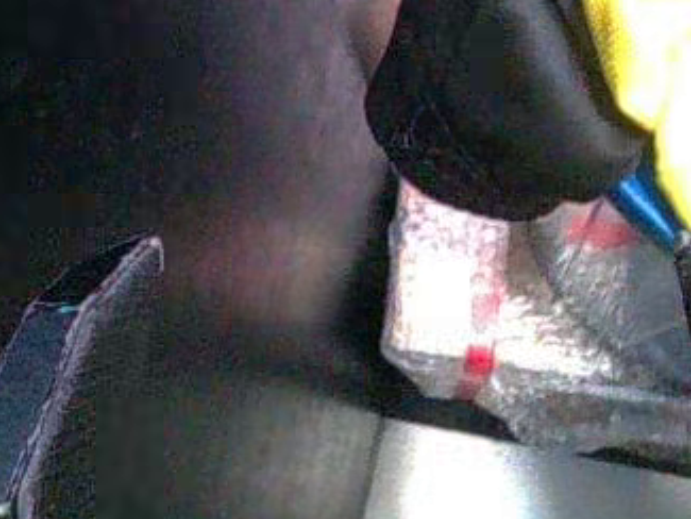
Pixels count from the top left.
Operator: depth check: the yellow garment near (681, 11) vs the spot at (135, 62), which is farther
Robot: The spot at (135, 62)
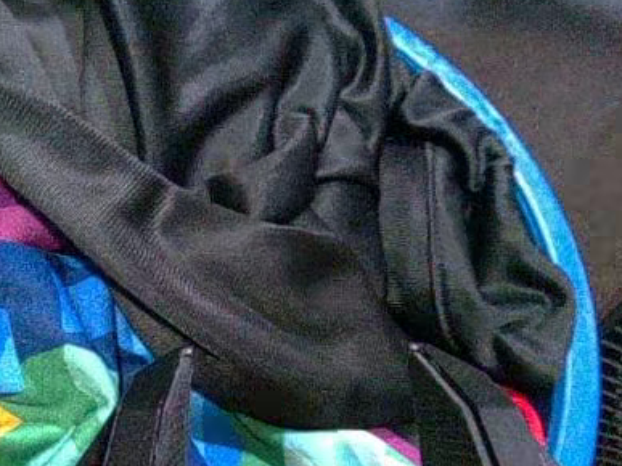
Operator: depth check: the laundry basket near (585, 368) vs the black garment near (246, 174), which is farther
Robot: The laundry basket
